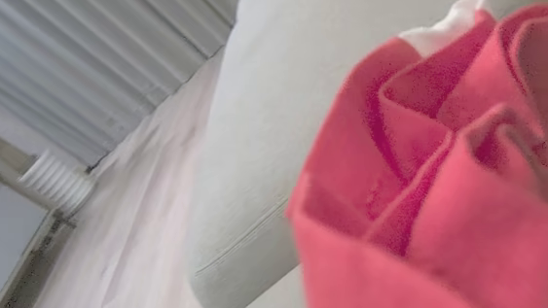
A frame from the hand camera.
1. At what distance from the camera does the surface at <188, 158> appear, in meters? Just the number.
2.34
2. At what distance from the camera does the surface at <167, 188> appear, in meters? Just the number.
2.27
3. At what distance from the camera does the surface at <268, 180> appear, in meters? Just the number.
0.57
4. At what distance from the camera does the surface at <198, 119> appear, in meters? Just the number.
2.73
5. At what distance from the camera does the surface at <70, 36> appear, in meters? Just the number.
3.75
6. At what distance from the camera does the surface at <368, 2> appear, in meters? Just the number.
0.67
